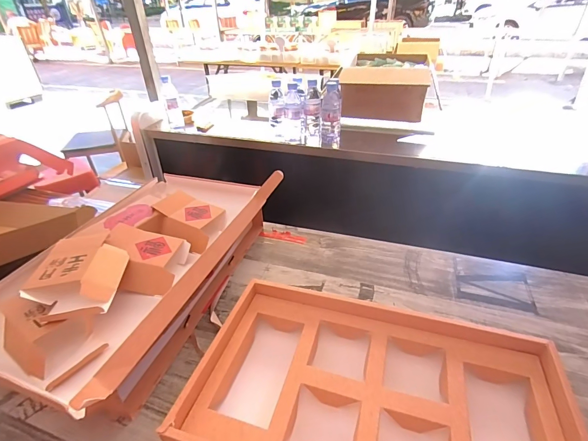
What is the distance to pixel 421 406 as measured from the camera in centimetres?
43.8

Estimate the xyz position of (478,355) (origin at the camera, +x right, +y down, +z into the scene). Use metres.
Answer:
(0.277, 0.204, 0.496)

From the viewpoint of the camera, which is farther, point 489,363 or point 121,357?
point 489,363

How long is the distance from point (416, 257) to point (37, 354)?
2.258 ft

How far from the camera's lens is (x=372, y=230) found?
1.259 m

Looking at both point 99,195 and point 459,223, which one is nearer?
point 459,223

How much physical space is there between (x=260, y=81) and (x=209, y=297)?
1.715m

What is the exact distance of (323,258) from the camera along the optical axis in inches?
29.42

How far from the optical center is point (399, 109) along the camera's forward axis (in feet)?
3.943

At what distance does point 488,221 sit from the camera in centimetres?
111.7

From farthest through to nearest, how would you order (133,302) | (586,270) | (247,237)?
1. (586,270)
2. (247,237)
3. (133,302)

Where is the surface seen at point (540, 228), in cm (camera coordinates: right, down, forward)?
(77.9, 2.5, 104.0)

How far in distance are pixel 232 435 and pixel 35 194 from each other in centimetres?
110.2

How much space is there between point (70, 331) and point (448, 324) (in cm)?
56.2

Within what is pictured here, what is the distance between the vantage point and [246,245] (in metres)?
0.792

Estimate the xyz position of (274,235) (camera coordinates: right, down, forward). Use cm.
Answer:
(-4.9, 3.8, 82.6)

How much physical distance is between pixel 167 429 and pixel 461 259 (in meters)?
0.644

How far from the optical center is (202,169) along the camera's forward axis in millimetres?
2124

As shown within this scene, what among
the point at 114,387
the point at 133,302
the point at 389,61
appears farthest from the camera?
the point at 389,61

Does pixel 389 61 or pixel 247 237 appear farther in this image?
pixel 389 61

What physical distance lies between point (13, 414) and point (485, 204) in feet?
4.137

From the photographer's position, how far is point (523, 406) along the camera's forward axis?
0.454 m

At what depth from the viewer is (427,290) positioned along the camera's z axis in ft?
2.136
